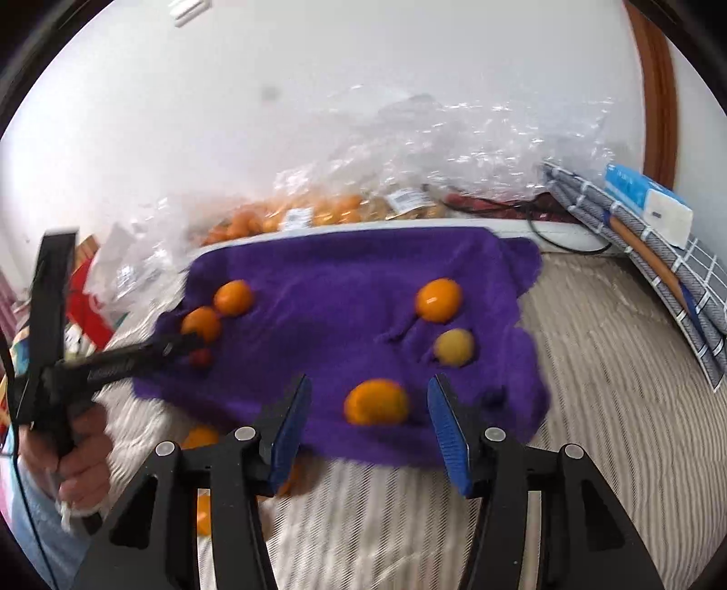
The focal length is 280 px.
far object point column 335, row 79 vs point column 316, row 346 ... point column 335, row 79
camera-to-point column 587, row 322 distance ... 18.7 cm
point column 274, row 356 z distance from camera ... 22.3 cm
camera-to-point column 518, row 497 distance ... 4.8 cm
point column 191, row 179 z-depth ... 44.8 cm
direct distance point column 209, row 323–point column 191, row 179 ... 40.8 cm
spatial distance point column 518, row 497 to point column 335, row 79 ... 48.3 cm
